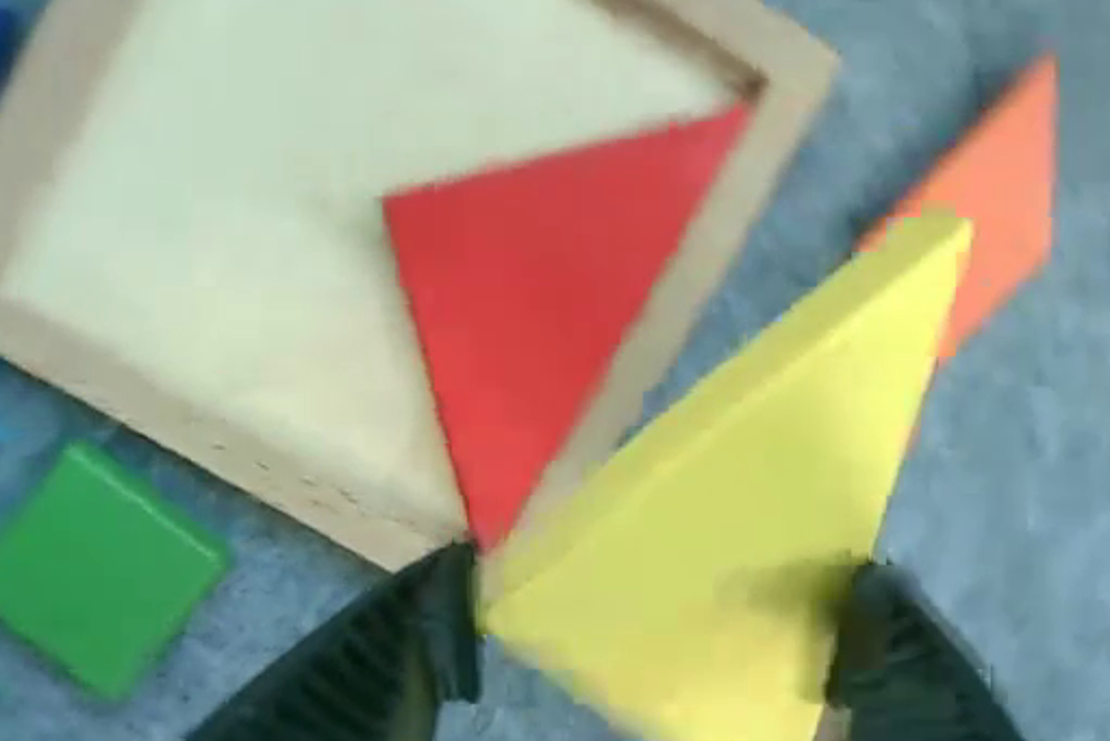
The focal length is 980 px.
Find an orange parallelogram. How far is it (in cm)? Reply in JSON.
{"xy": [985, 196], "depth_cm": 17.8}
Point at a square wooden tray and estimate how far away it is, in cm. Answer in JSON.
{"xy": [20, 114], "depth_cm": 16.9}
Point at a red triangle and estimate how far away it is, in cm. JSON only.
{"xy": [528, 316], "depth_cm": 17.7}
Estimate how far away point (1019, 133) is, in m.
0.178
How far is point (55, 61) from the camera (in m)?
0.169
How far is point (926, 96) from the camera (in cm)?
18.6
